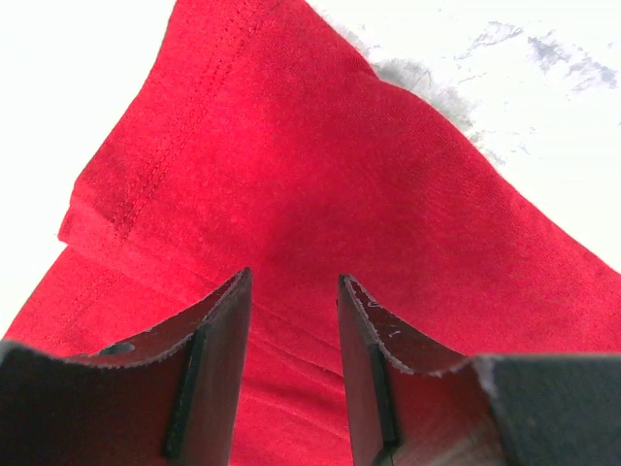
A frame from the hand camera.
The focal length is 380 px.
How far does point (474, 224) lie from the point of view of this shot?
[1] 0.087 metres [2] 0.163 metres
2
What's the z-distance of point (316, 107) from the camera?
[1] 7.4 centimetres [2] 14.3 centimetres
2
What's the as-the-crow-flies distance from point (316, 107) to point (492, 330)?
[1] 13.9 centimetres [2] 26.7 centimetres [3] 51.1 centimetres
1
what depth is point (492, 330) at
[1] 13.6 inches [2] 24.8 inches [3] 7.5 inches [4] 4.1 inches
3
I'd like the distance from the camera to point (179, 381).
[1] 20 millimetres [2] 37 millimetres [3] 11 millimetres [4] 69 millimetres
4
